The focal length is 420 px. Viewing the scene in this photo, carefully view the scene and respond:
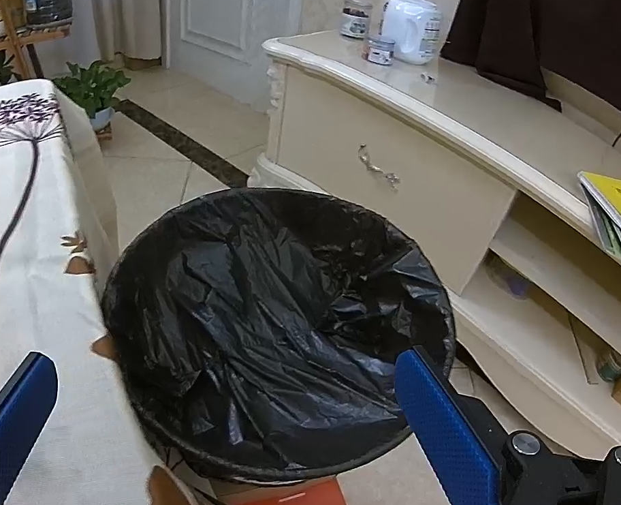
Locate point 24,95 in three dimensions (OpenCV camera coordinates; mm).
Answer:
(-299, -171, 347)

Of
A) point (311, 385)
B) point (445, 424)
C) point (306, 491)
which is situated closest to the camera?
point (445, 424)

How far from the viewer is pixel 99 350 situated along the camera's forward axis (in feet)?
0.559

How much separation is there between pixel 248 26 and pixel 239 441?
1.728m

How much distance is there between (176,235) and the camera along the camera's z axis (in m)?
0.360

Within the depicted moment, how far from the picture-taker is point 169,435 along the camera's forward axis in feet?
0.728

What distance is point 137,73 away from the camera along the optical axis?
1.952 m

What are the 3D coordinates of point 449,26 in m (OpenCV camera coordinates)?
(0.466, -0.685, 1.121)

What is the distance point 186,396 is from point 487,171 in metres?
0.627

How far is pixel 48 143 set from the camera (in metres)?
0.282

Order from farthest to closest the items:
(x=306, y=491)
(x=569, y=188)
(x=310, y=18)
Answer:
(x=310, y=18) → (x=569, y=188) → (x=306, y=491)

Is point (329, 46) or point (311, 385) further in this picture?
point (329, 46)

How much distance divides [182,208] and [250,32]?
1.527m

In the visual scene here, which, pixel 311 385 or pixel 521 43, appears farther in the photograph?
pixel 521 43

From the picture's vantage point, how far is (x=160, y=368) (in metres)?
0.327

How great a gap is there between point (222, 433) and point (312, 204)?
0.746 ft

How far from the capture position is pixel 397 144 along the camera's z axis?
82.6cm

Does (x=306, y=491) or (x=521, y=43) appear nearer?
(x=306, y=491)

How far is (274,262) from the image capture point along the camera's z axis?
0.403 m

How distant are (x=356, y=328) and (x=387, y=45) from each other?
72.5 cm

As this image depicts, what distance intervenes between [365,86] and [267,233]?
0.521 m

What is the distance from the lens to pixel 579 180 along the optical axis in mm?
608

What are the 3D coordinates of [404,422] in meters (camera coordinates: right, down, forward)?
(0.070, 0.118, 0.273)
